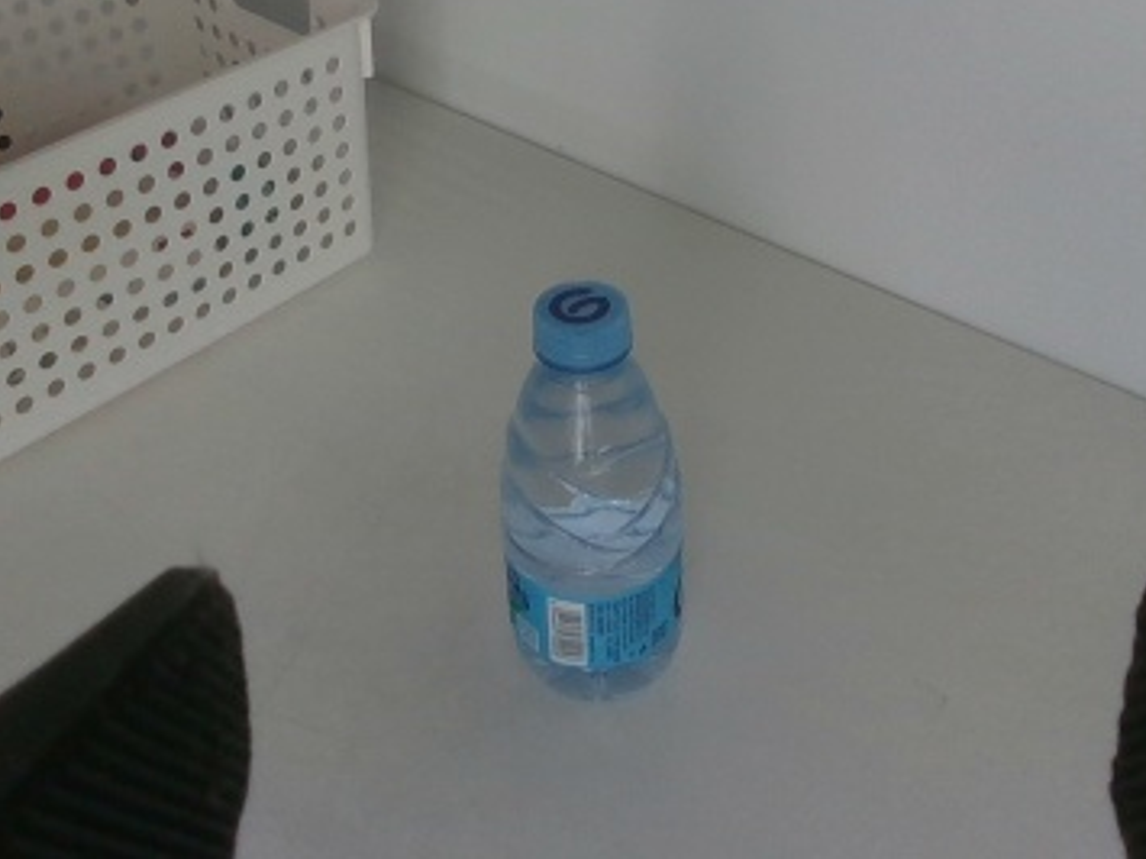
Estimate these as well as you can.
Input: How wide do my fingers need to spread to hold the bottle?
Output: 6.0 cm
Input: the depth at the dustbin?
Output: 58.8 cm
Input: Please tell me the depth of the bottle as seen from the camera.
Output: 47.0 cm
